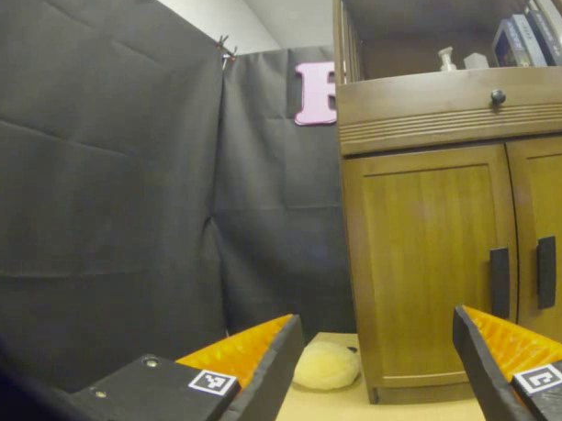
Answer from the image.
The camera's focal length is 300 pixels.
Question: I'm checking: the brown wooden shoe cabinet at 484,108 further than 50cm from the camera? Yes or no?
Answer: no

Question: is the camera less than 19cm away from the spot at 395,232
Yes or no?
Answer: no

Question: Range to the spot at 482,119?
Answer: 32.7cm

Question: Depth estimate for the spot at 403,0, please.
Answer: 52.9cm

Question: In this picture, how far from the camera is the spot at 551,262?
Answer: 27.8cm

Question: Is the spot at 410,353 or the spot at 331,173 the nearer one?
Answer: the spot at 410,353

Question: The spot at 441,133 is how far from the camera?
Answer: 35.8cm

